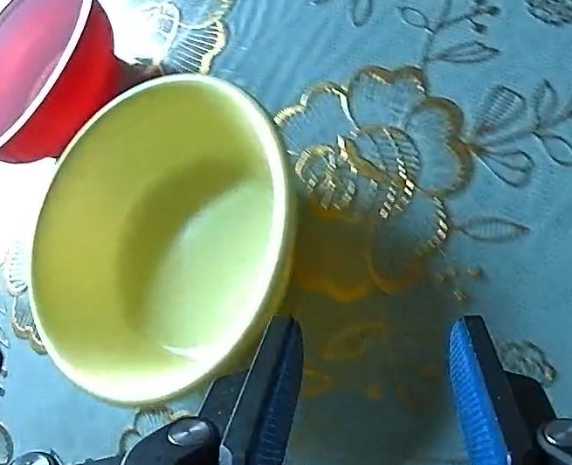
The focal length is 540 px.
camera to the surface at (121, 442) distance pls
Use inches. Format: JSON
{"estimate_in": 8.5}
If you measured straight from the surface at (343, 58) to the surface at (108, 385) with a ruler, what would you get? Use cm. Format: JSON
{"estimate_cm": 16.0}
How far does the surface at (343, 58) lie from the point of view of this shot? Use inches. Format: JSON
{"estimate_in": 8.7}
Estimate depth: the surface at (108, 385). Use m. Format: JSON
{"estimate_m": 0.169}
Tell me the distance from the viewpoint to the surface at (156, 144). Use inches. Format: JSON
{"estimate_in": 8.4}
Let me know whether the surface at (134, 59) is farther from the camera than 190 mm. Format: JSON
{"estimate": true}
